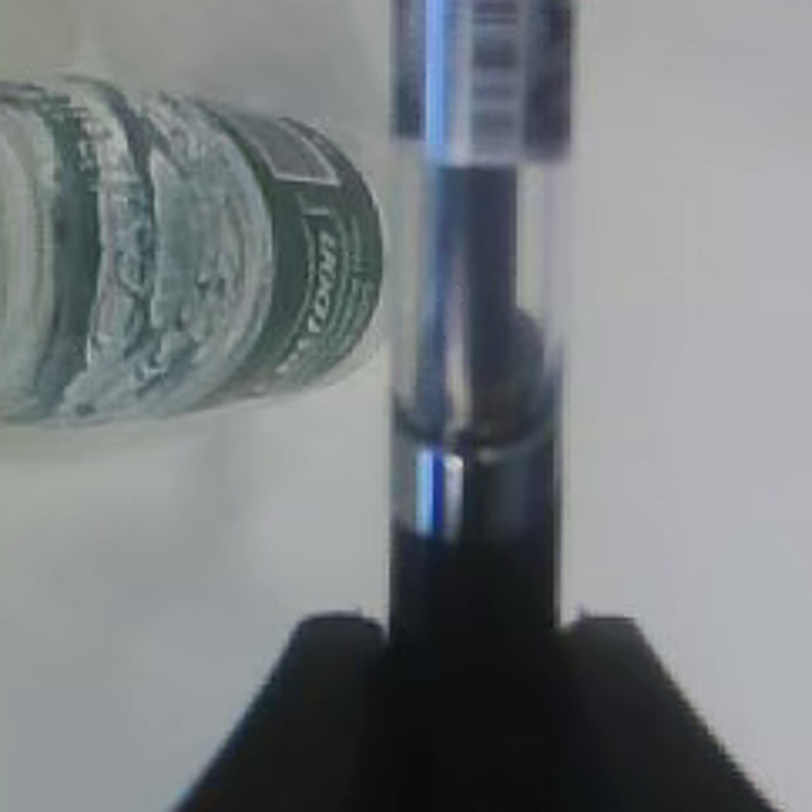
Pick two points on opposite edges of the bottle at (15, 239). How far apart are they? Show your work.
Actual size ~ 5.3 cm
Edge pixels: (15, 85), (15, 421)
Apparent size = 421 - 85 = 336 px
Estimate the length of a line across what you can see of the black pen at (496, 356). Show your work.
Actual size ~ 1.0 cm
Edge pixels: (393, 355), (561, 357)
Apparent size = sqrt((561 - 393)**2 + (357 - 355)**2) = 168 px
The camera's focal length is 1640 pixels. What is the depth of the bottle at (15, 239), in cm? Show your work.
Depth = focal length * actual size / apparent size = 1640 * 5.3 / 336 = 25.9 cm
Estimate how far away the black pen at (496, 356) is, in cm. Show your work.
Depth = focal length * actual size / apparent size = 1640 * 1.0 / 168 = 9.8 cm
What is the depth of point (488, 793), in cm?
10.3
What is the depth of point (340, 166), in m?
0.338
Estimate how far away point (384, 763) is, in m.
0.104
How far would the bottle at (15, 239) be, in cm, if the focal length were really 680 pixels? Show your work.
Depth = focal length * actual size / apparent size = 680 * 5.3 / 336 = 10.7 cm
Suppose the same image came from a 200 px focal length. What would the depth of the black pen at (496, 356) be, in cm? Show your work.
Depth = focal length * actual size / apparent size = 200 * 1.0 / 168 = 1.2 cm
